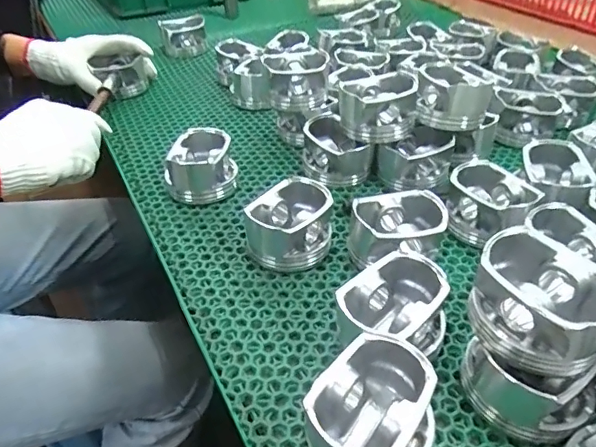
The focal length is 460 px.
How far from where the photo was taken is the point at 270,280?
390 mm

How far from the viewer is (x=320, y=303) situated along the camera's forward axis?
0.369 meters

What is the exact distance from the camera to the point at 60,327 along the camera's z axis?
550 mm

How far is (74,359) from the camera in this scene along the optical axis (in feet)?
1.644

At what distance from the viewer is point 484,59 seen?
2.351 feet

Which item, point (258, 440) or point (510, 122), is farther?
point (510, 122)

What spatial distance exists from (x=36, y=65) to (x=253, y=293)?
0.503 metres

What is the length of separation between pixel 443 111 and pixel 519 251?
211 millimetres

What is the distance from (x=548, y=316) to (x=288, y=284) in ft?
0.656

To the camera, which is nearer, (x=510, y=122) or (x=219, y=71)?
(x=510, y=122)

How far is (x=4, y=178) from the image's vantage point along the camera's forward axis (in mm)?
403

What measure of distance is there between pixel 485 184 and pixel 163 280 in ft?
1.899

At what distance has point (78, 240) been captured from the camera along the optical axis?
2.306 ft

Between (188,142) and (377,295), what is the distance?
0.890ft

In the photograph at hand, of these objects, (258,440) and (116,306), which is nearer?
(258,440)

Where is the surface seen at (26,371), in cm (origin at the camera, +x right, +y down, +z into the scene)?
(-28.5, 15.5, 47.8)

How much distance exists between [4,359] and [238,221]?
28.6 centimetres

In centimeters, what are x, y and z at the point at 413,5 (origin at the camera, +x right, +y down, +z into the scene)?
(24.4, -46.1, 97.9)

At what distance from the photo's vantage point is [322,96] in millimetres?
527

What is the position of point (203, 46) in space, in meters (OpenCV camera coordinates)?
(-0.159, -0.298, 0.773)

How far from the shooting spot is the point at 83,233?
709 millimetres

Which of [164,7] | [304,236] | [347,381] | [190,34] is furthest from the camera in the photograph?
[164,7]

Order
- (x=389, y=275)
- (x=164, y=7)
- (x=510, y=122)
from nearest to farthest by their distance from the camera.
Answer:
(x=389, y=275), (x=510, y=122), (x=164, y=7)
